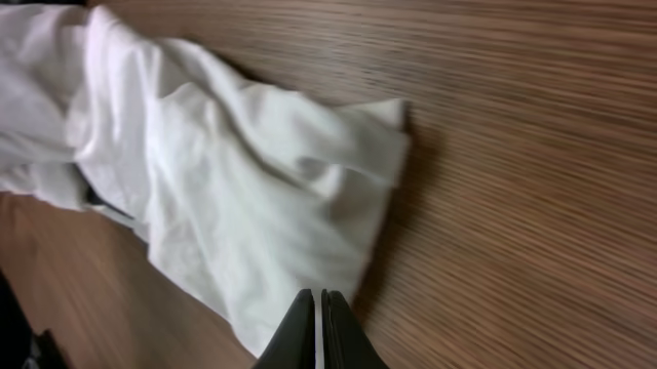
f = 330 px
ok so the point at <272, 351> and the point at <623, 256>, which one is further away from the camera in this shot
The point at <623, 256>

In terms of distance from the camera, does the point at <407, 79> exceed the point at <594, 83>?
Yes

The point at <612, 171> is less than 300 millimetres from camera, true?
Yes

Judging from the image, how far is the point at <272, 351> from the point at <612, 171>? Answer in mm. No need to be exact. Write numbers in words.
One hundred fifteen millimetres

Say how far the point at <532, 336> is from the point at <594, 83>. Answer in mm. No need to be exact. Write numbers in words.
Ninety millimetres

Compute the norm of the vector from the point at <407, 79> to the point at <460, 93>. Answer in mm. No need to be exact. Write numbers in words.
Twenty-four millimetres

Along the viewing direction, how far away is the point at <460, 93>? Answer in mm. No need to be exact. Write numbers in words.
One hundred thirty millimetres

What's the range from the camera to the point at <532, 336>? Answer in mm. No need to be exact. Write numbers in words.
One hundred twenty-one millimetres

